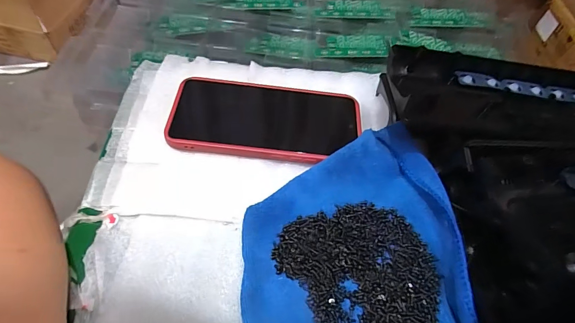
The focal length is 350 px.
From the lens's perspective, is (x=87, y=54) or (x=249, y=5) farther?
(x=249, y=5)

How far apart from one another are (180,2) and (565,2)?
1370mm

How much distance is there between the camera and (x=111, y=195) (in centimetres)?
27.0

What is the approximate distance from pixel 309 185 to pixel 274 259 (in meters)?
0.059

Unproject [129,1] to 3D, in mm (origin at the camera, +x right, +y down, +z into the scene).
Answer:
(-261, -264, 585)

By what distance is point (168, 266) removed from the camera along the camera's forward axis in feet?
0.790

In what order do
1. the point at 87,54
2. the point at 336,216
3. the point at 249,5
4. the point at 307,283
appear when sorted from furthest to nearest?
1. the point at 249,5
2. the point at 87,54
3. the point at 336,216
4. the point at 307,283

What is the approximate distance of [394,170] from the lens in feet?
0.934

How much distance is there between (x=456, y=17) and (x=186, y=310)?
64.3cm

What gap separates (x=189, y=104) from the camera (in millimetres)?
314

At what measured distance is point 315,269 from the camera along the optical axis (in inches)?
9.49

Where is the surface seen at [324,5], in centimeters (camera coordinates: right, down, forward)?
(6.5, -27.4, 62.3)

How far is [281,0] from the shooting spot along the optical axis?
0.612m

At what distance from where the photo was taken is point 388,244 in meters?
0.260

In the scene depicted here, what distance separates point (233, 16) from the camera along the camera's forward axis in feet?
1.907

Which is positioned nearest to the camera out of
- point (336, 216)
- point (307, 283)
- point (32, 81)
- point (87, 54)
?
point (307, 283)

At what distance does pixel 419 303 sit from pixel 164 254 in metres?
0.175

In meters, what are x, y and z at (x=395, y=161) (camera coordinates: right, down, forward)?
(0.088, 0.000, 0.287)

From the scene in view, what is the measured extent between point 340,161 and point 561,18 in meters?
1.472

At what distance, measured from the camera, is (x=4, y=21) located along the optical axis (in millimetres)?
1257

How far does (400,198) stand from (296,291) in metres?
0.109

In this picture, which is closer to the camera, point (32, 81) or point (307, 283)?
point (307, 283)

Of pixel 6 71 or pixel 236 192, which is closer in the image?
pixel 236 192
